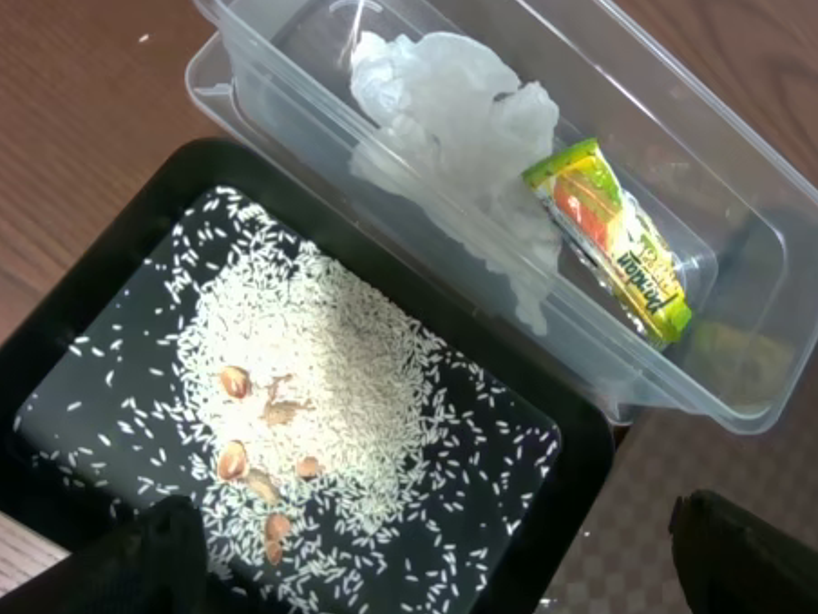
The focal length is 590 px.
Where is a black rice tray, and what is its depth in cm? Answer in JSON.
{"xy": [216, 375], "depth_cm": 30.0}
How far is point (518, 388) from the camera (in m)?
0.345
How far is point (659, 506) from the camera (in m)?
0.363
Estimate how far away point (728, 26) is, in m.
0.439
